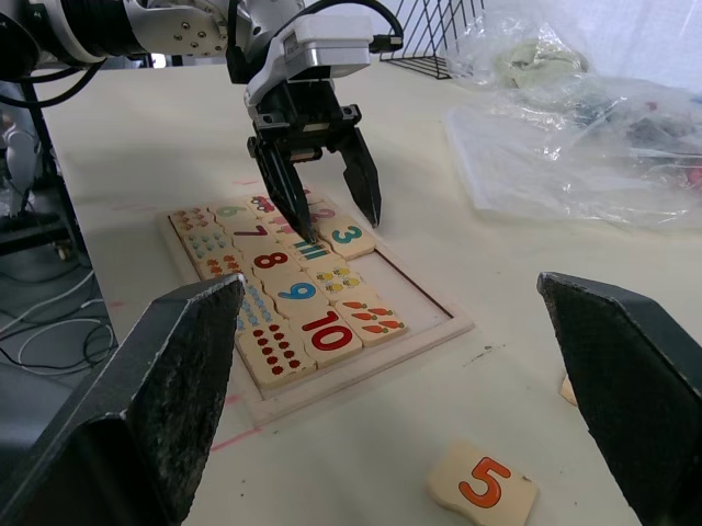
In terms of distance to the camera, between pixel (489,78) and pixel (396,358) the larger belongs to pixel (489,78).
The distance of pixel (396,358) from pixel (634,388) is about 14.7 centimeters.
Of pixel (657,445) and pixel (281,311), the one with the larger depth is pixel (281,311).
